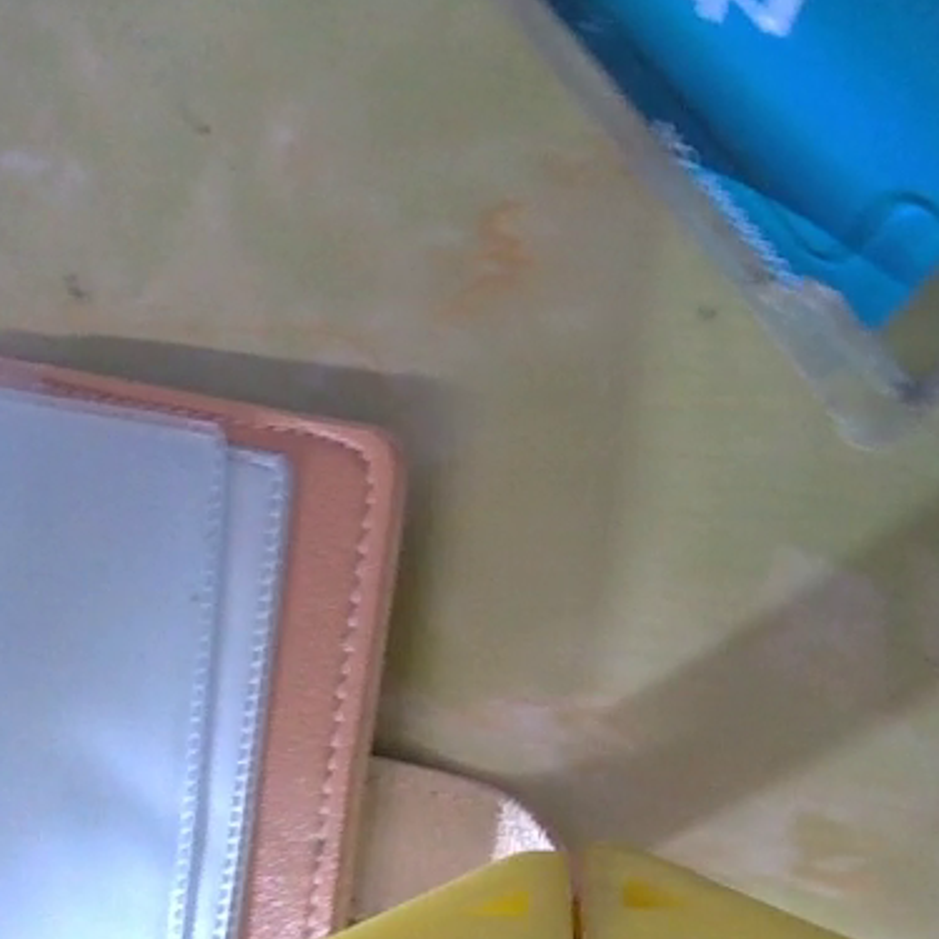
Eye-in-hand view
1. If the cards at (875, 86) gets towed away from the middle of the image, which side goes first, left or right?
Right.
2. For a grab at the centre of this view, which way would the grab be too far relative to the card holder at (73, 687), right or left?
Right.
